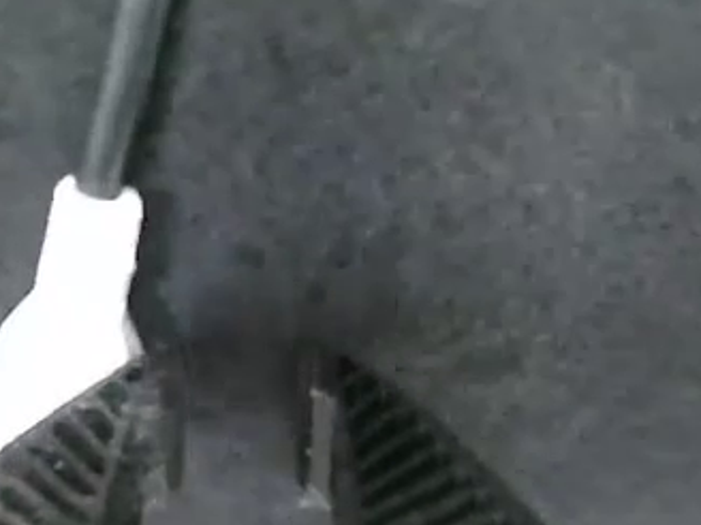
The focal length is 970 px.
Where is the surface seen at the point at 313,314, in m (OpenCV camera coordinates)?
(-0.005, 0.006, 0.117)

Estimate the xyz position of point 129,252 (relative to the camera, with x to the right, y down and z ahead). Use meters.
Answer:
(-0.025, -0.001, 0.110)

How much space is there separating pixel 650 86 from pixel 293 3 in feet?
0.12

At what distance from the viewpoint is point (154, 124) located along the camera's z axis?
0.10 m

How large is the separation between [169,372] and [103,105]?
3.5 centimetres

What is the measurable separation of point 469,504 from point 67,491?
41 millimetres

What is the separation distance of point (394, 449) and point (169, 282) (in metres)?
0.03

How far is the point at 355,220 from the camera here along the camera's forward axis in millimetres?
109

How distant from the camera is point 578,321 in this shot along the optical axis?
11.7cm

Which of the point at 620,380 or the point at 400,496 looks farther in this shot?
the point at 620,380

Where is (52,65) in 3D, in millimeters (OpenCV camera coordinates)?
(-30, -20, 97)

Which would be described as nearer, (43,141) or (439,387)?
(43,141)

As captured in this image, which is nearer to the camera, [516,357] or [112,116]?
[112,116]

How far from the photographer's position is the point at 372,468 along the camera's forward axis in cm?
10.5

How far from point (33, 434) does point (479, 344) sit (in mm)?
54

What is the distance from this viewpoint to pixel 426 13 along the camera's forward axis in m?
0.09

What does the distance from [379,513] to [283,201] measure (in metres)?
0.04

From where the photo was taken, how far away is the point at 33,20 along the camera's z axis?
9.4cm

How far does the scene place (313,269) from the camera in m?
0.11

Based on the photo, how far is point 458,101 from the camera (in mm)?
100

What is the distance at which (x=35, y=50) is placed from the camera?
3.77 inches
